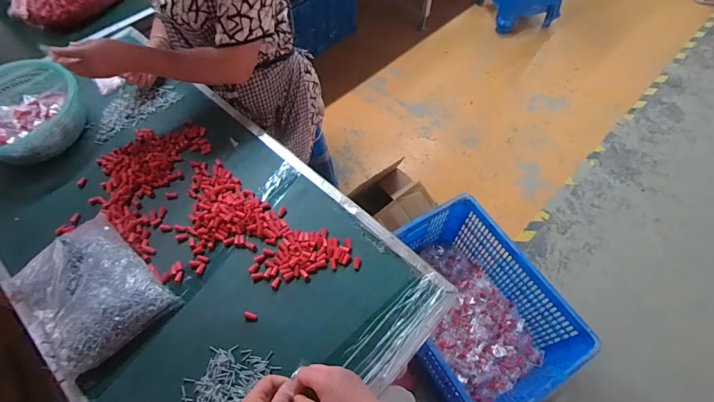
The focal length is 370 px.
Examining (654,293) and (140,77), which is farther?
(654,293)

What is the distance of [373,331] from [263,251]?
273mm

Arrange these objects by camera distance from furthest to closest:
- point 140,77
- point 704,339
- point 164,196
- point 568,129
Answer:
point 568,129 → point 704,339 → point 140,77 → point 164,196

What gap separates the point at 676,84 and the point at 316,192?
7.740 ft

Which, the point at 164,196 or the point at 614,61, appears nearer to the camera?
the point at 164,196

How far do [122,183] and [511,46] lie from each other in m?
2.203

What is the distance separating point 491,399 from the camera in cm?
124.3

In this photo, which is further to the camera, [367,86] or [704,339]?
[367,86]

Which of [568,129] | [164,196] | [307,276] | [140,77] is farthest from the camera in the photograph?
[568,129]

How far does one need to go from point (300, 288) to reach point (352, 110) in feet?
4.685

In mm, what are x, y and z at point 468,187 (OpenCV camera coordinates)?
(531, -63, 1747)

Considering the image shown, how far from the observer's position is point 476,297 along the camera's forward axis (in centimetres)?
136.5

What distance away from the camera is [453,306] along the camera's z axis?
4.339 ft

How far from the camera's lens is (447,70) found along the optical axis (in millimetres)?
2130

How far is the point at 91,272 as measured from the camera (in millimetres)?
676

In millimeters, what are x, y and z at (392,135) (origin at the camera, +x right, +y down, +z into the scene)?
(181, -332, 1874)

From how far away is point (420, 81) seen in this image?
2.072 m

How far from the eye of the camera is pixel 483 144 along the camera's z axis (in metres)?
1.869

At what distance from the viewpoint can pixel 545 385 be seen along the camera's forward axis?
1.006 m

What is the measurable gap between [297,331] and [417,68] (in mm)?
1808

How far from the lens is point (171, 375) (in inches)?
25.20

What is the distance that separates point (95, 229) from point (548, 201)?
168.4 centimetres

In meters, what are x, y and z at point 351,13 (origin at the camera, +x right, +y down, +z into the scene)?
(-0.033, -1.109, 2.184)
